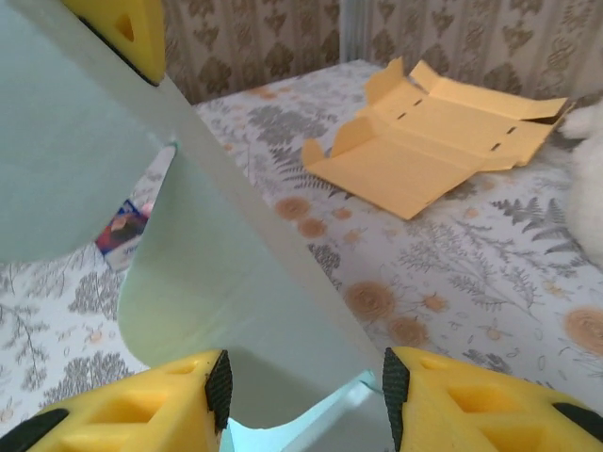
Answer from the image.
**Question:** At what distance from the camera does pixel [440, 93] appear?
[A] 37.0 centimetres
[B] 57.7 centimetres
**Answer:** B

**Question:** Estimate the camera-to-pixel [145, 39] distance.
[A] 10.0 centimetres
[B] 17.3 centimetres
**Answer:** A

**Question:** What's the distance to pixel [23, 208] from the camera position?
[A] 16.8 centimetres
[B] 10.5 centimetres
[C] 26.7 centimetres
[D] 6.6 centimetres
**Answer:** D

